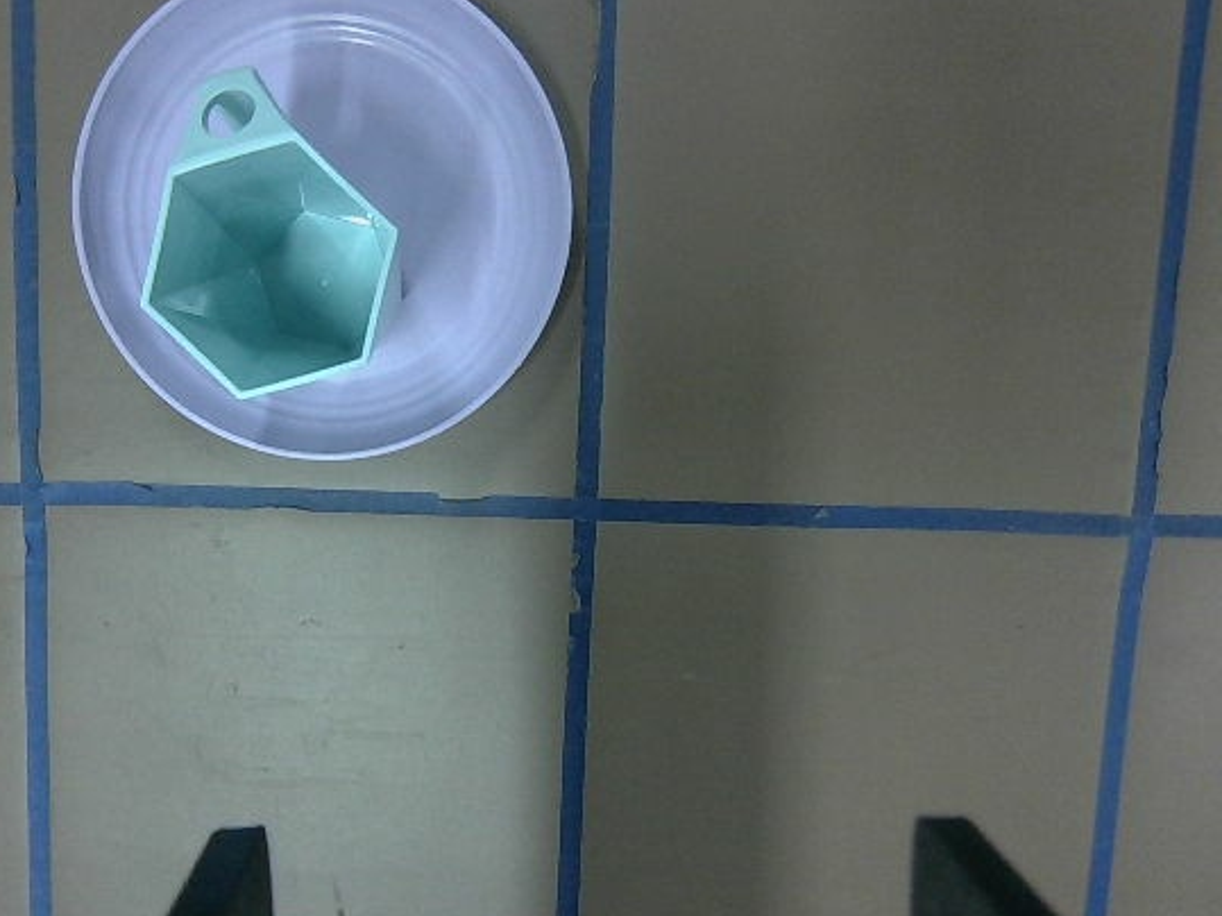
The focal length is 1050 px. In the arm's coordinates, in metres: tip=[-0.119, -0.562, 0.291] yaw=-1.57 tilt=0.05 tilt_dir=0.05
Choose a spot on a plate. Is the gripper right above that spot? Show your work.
Plate: pixel (477, 193)
Going straight down, the gripper lands at: (539, 556)
Offset right in the image ≈ -0.023 m
Offset up in the image ≈ 0.154 m
Image right, in the arm's axes = (cos(yaw), sin(yaw)) = (cos(-1.57), sin(-1.57)) = (0.001, -1.000)
Image up, in the arm's axes = (-sin(yaw), cos(yaw)) = (1.000, 0.001)
Move = offset right × image right + offset up × image up = -0.023 × (0.001, -1.000) + 0.154 × (1.000, 0.001) = (0.154, 0.023) m
Goal = tip + move = (-0.119, -0.562) + (0.154, 0.023) = (0.035, -0.539) m
Distance to move = √(0.154² + 0.023²) = 0.156 m
Lined up (within 0.02 m)? 0.156 ≥ 0.02, so no
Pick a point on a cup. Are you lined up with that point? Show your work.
Cup: pixel (266, 270)
Going straight down, the gripper lands at: (539, 556)
Offset right in the image ≈ -0.111 m
Offset up in the image ≈ 0.125 m
Image right, in the arm's axes = (cos(yaw), sin(yaw)) = (cos(-1.57), sin(-1.57)) = (0.001, -1.000)
Image up, in the arm's axes = (-sin(yaw), cos(yaw)) = (1.000, 0.001)
Move = offset right × image right + offset up × image up = -0.111 × (0.001, -1.000) + 0.125 × (1.000, 0.001) = (0.125, 0.111) m
Goal = tip + move = (-0.119, -0.562) + (0.125, 0.111) = (0.006, -0.451) m
Distance to move = √(0.125² + 0.111²) = 0.167 m
Lined up (within 0.02 m)? 0.167 ≥ 0.02, so no
